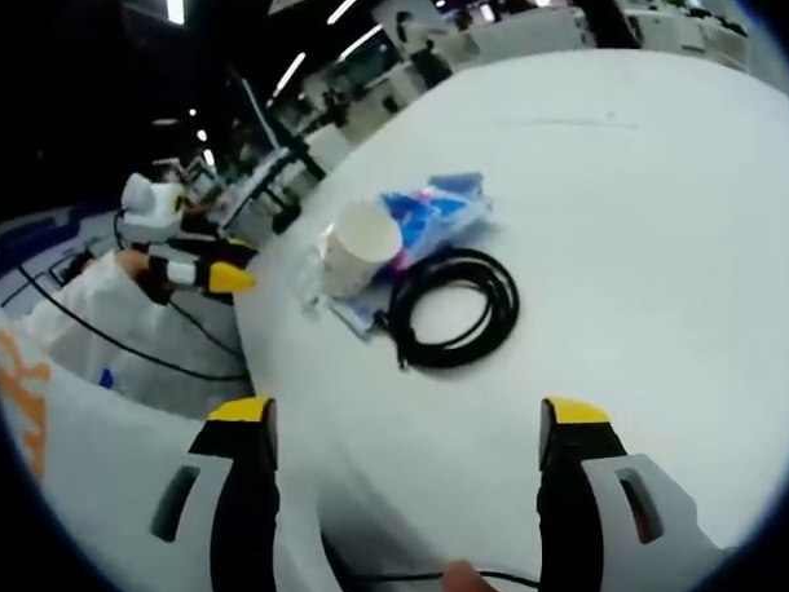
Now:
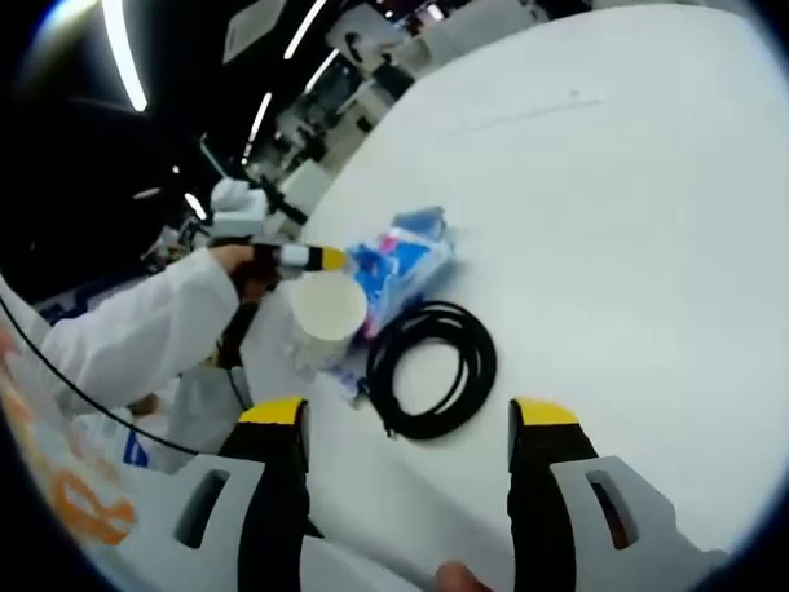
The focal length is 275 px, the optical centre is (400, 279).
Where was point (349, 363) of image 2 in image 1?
[367, 296]
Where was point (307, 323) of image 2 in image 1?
[345, 240]
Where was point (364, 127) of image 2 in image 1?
[390, 106]
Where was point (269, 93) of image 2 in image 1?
[303, 54]
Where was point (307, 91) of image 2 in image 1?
[340, 59]
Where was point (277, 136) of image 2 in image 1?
[300, 97]
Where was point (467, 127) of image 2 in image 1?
[507, 119]
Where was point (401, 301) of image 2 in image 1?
[437, 242]
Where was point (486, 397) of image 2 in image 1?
[506, 338]
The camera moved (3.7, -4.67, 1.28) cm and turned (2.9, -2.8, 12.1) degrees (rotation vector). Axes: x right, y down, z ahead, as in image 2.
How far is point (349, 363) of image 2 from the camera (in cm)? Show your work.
Match in image 1: (367, 296)
Lens distortion: small
Corrected for the turn = (367, 296) rotated by (-2.9, 2.8, -12.1) degrees = (386, 315)
Parallax in y = 315 − 363 = -48 px
Pixels from centre = 315 − 279 = 36 px
Depth = (focal length × move down − pixels from centre × move ahead) ÷ parallax = (275 × (-4.67) − 36 × 1.28) ÷ (-48) = (-1284.25 − 46.08) ÷ (-48) = -1330.33 ÷ (-48) = 27.7 cm
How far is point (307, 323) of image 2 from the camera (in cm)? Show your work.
Match in image 1: (345, 240)
Lens distortion: small
Corrected for the turn = (345, 240) rotated by (-2.9, 2.8, -12.1) degrees = (354, 265)
Parallax in y = 265 − 323 = -58 px
Pixels from centre = 265 − 279 = -14 px
Depth = (focal length × move down − pixels from centre × move ahead) ÷ parallax = (275 × (-4.67) − (-14) × 1.28) ÷ (-58) = (-1284.25 − (-17.92)) ÷ (-58) = -1266.33 ÷ (-58) = 21.8 cm
